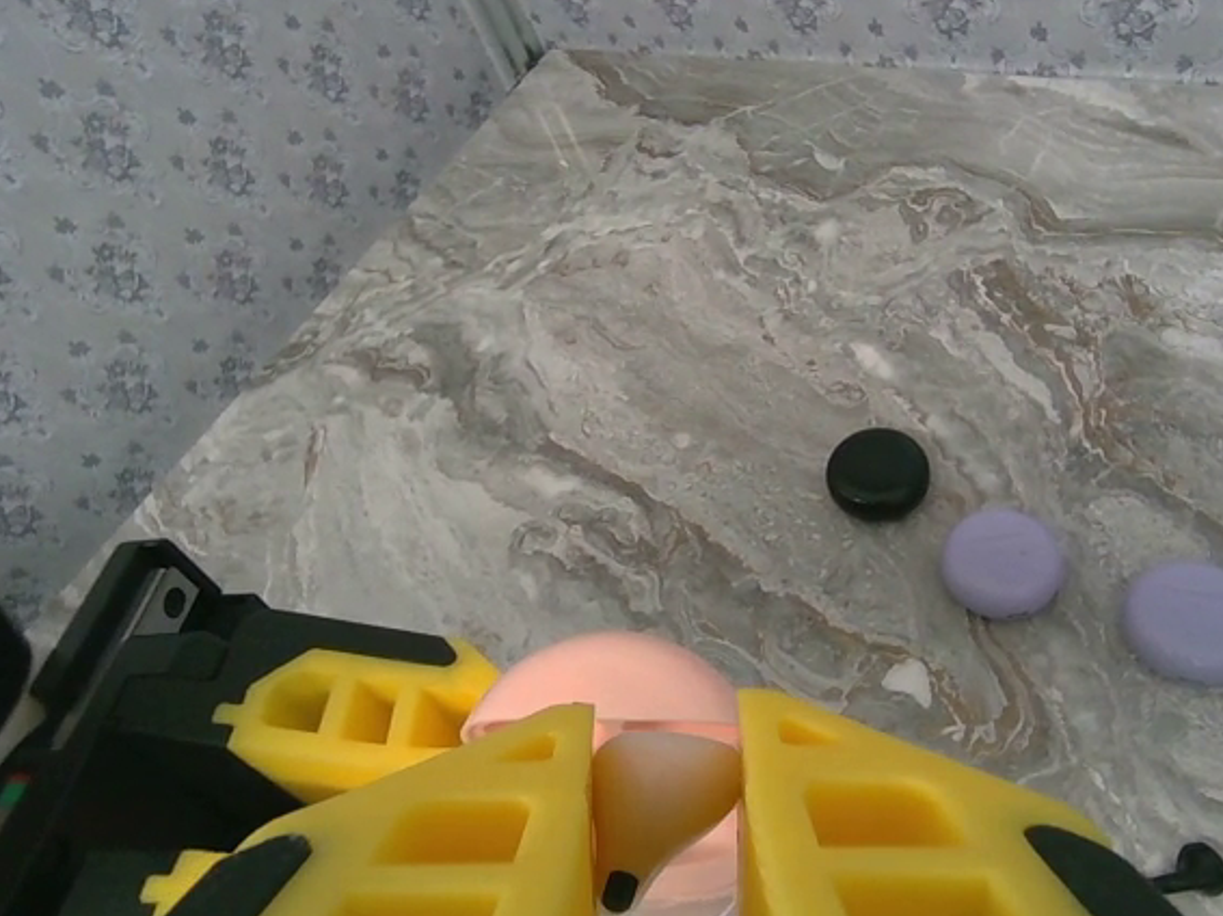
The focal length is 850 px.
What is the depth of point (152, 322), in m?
0.64
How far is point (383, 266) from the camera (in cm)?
67.1
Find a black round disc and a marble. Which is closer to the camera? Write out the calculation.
Black round disc: at (880, 469), depth ≈ 40.4 cm
Marble: at (558, 420), depth ≈ 51.5 cm
Compare the depths: 40.4 < 51.5
Answer: black round disc
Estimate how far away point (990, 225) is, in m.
0.49
